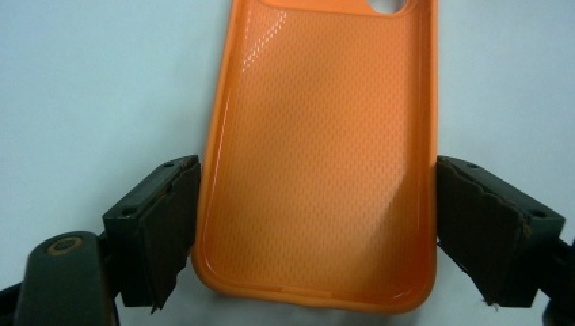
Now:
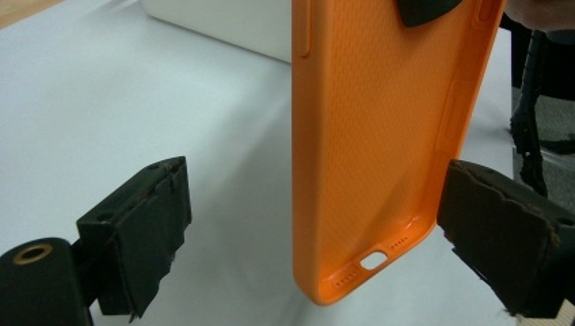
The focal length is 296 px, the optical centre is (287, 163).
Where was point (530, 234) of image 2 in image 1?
on the gripper
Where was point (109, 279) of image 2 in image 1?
on the gripper
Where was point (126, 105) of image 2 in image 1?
out of view
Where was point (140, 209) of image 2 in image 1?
on the gripper
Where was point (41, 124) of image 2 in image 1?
out of view
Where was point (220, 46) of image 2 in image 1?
out of view
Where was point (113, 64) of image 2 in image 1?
out of view
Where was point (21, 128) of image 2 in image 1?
out of view
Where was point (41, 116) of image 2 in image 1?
out of view
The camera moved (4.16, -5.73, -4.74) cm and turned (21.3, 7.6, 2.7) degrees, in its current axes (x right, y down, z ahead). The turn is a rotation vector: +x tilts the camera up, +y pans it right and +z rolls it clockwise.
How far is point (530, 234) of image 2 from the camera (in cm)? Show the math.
Match in image 1: it moves with the camera, so can't triangulate
Depth ≈ 5.7 cm
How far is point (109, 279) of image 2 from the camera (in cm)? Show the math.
Match in image 1: it moves with the camera, so can't triangulate
Depth ≈ 5.9 cm
